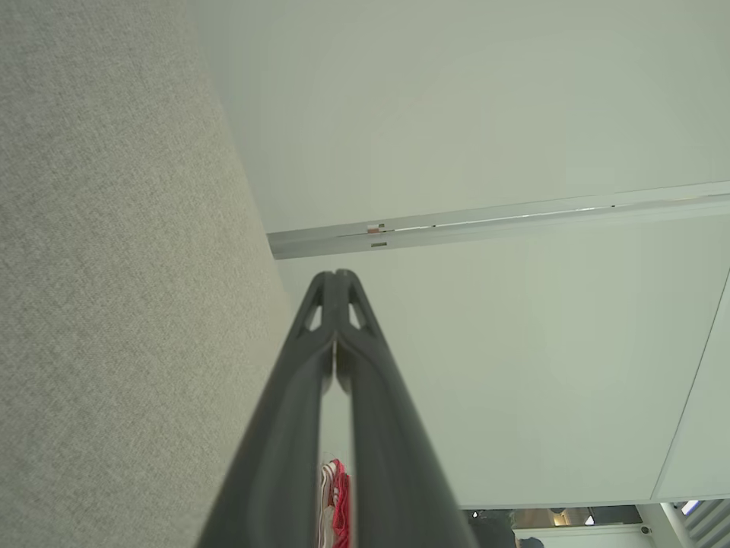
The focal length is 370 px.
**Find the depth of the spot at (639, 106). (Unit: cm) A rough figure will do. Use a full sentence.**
The distance between the lens and the spot at (639, 106) is 62 cm.

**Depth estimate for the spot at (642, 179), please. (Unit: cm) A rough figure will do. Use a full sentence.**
The spot at (642, 179) appears at a camera distance of 69 cm.

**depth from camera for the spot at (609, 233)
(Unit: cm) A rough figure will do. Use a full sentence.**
Looking through the camera, the spot at (609, 233) is about 76 cm away.

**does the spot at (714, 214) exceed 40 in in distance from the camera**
No.

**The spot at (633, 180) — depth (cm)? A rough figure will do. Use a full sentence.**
The distance between the lens and the spot at (633, 180) is 70 cm.

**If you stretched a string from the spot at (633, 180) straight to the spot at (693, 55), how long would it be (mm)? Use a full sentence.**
distance from the spot at (633, 180) to the spot at (693, 55) is roughly 205 mm

